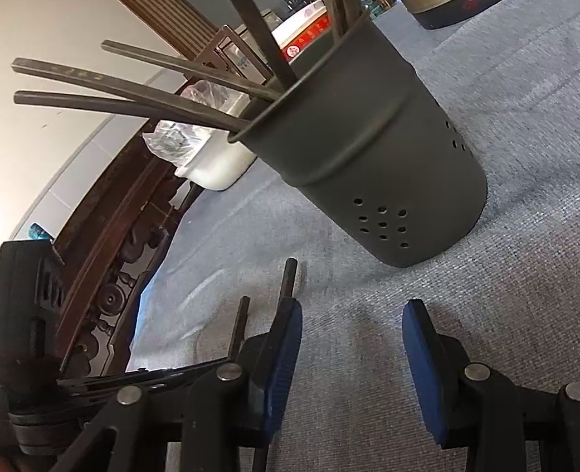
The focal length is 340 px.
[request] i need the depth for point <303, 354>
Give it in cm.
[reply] About 17.8 centimetres from the camera.
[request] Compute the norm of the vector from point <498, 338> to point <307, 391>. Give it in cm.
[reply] They're about 9.7 centimetres apart.
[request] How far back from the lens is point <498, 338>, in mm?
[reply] Its depth is about 101 millimetres.
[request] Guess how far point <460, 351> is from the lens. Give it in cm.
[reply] About 8.8 centimetres from the camera.
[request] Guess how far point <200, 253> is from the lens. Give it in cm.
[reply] The camera is 44.7 centimetres from point <200, 253>.
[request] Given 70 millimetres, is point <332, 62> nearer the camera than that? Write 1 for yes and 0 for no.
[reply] 0
